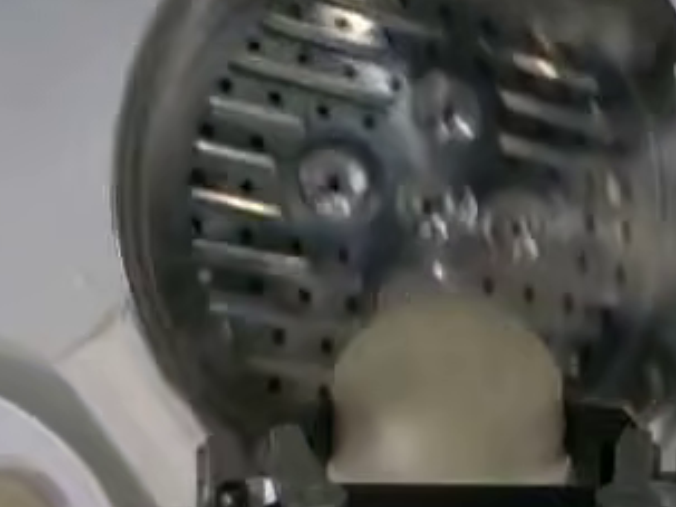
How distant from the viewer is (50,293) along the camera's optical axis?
485 mm

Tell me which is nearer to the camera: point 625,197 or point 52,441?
point 625,197

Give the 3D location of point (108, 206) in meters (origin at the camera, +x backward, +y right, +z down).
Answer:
(-0.493, -0.148, -0.031)

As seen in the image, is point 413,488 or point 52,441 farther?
point 52,441

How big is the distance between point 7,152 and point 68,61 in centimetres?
6.9

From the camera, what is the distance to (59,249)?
1.596ft

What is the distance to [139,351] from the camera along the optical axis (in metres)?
0.49

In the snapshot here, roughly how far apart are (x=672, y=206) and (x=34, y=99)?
1.283 ft

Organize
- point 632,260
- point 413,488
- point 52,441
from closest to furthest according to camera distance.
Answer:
1. point 413,488
2. point 632,260
3. point 52,441

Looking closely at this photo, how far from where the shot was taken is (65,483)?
47.4 centimetres

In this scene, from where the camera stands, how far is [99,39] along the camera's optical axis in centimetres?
49.0

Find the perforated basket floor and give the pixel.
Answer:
(407, 186)

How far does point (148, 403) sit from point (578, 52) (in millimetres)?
345

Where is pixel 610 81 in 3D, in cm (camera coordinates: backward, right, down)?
(-36.9, 14.3, -9.0)

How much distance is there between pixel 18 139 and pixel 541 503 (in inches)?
16.87

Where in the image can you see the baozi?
(445, 391)

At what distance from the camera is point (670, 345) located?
347 mm

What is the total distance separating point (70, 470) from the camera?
0.47m

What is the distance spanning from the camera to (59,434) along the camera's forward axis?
0.48 meters
